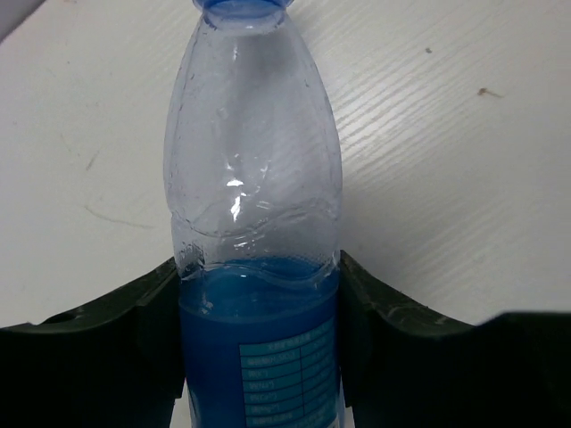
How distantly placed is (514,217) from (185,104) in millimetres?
160

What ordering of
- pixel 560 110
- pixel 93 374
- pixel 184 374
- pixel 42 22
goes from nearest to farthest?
pixel 93 374 → pixel 184 374 → pixel 560 110 → pixel 42 22

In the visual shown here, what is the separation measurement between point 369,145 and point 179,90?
3.71 inches

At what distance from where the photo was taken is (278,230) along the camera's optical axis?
0.17 metres

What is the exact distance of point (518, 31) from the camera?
0.483 ft

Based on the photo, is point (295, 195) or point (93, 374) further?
point (295, 195)

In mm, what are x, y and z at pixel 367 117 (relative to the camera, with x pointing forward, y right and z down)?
(159, 40, -45)

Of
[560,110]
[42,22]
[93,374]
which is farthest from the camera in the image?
[42,22]

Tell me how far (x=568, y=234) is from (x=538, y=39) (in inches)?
3.33

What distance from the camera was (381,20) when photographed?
15.4 cm

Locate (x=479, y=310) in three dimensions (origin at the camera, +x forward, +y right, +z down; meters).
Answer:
(0.159, 0.092, 0.043)

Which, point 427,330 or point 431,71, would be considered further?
point 431,71

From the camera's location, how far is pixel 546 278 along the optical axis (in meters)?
0.15

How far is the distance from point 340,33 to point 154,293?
13.6 centimetres

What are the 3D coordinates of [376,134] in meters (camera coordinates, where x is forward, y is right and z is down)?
(0.159, 0.044, -0.038)

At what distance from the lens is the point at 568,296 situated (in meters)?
0.15

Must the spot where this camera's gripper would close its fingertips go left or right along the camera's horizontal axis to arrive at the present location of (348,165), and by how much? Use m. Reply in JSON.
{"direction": "right", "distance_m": 0.037}

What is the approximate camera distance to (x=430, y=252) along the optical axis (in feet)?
0.53

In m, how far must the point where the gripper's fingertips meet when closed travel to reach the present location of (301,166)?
0.05

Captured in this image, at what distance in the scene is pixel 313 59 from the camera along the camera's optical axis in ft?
0.52

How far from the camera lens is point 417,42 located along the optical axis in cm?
15.3

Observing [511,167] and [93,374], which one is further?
[511,167]

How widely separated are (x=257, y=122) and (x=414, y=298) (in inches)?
4.34

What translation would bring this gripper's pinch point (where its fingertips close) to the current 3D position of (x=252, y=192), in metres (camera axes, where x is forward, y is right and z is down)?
(0.015, -0.007, -0.029)

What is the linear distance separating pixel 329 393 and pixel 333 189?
0.286 feet

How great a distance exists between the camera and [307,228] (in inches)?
6.50

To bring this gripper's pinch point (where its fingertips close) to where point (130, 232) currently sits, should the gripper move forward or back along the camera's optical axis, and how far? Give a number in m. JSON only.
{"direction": "forward", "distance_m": 0.030}
